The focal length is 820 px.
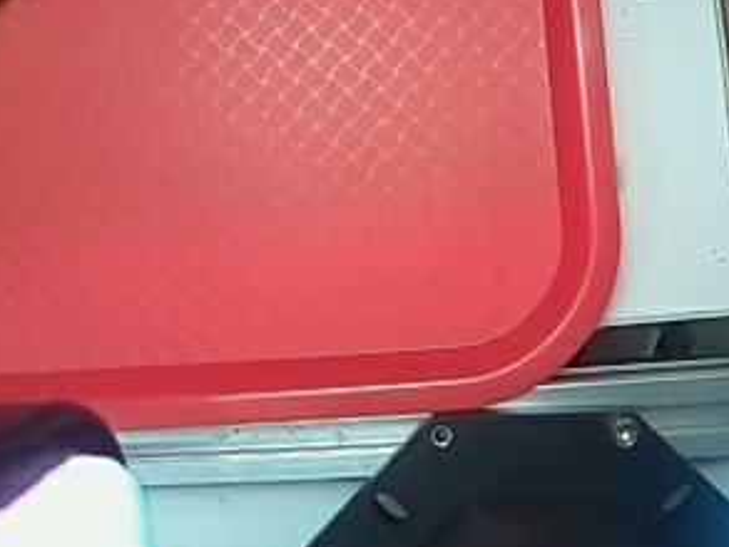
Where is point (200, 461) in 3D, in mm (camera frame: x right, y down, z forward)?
(-58, 67, 306)

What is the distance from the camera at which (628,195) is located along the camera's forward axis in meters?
0.286

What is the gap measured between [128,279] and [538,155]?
0.151 meters

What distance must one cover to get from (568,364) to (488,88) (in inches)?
4.01

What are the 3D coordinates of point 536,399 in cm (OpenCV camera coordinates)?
(5.9, 4.4, 28.9)

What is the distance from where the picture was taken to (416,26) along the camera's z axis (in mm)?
284

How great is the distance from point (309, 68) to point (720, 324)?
17.1 cm

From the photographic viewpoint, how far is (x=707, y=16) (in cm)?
27.9

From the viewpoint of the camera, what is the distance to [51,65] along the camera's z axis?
0.967 feet

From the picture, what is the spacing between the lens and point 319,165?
0.950 feet

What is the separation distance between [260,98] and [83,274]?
8.9cm

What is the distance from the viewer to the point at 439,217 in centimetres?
28.7

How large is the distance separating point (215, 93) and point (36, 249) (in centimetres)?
8.5

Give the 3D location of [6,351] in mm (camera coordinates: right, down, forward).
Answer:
(-128, 28, 303)

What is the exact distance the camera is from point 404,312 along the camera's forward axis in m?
0.290

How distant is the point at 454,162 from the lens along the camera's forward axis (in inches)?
11.24

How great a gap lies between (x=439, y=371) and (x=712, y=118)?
132 mm

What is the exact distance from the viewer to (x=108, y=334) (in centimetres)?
29.9
